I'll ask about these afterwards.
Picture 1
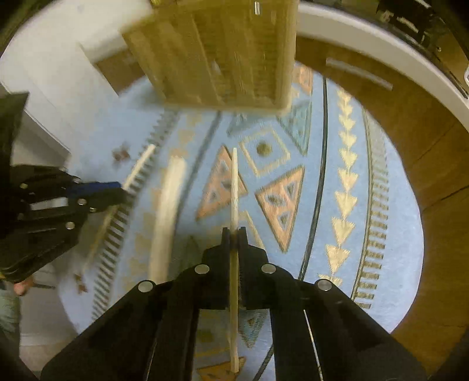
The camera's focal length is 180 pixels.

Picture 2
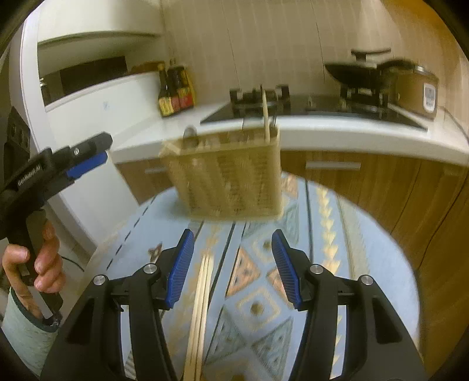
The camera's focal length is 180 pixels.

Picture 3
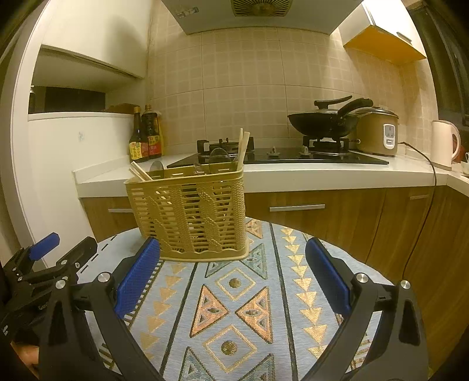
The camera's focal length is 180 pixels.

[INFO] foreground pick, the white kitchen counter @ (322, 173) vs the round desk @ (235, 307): round desk
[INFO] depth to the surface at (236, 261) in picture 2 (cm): 25.4
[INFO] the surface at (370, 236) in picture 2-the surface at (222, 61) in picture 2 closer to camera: surface at (370, 236) in picture 2
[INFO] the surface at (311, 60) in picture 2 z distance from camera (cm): 64.6
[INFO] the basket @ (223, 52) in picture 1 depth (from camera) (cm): 13.5
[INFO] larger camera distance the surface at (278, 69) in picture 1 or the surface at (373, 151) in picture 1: surface at (373, 151) in picture 1
